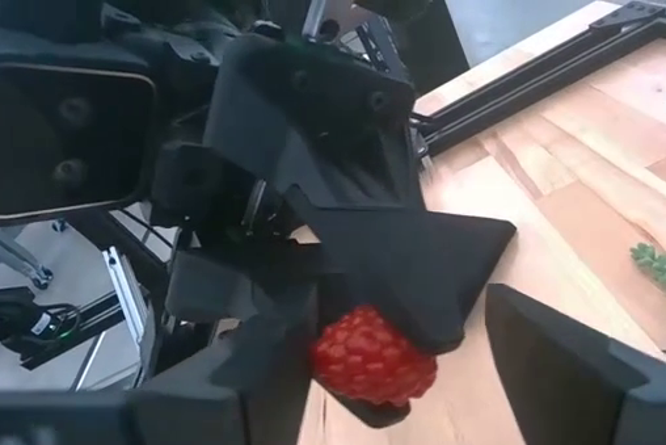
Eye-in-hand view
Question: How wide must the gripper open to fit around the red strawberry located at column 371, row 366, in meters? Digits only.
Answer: 0.024

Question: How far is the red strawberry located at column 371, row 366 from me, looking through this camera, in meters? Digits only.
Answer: 0.090

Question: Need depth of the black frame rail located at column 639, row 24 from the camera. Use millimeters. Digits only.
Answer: 490

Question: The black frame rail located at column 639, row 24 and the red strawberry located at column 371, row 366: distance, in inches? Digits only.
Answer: 22.8

